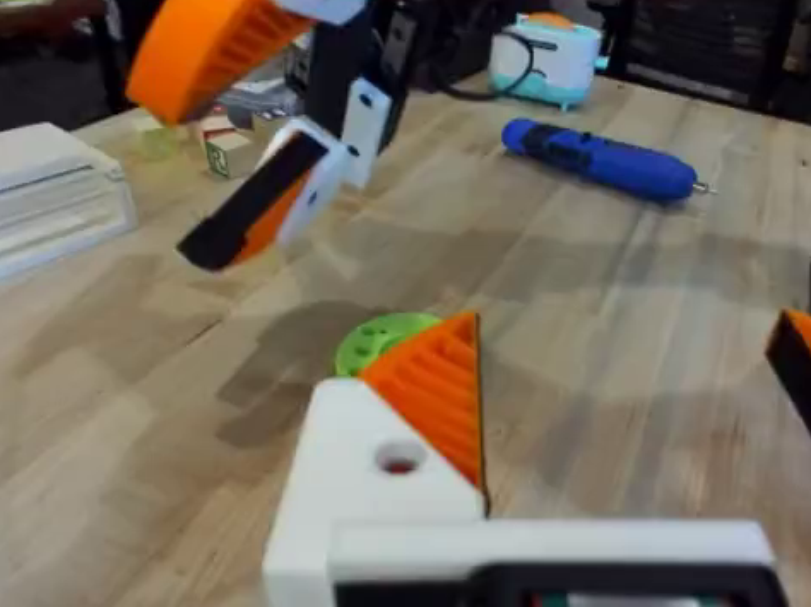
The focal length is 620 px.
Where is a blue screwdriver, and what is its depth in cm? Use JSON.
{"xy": [637, 170], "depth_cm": 60.8}
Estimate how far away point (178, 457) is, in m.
0.328
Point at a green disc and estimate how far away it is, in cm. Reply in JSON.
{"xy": [382, 332], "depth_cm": 39.8}
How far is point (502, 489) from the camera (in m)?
0.334
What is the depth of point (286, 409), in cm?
36.2
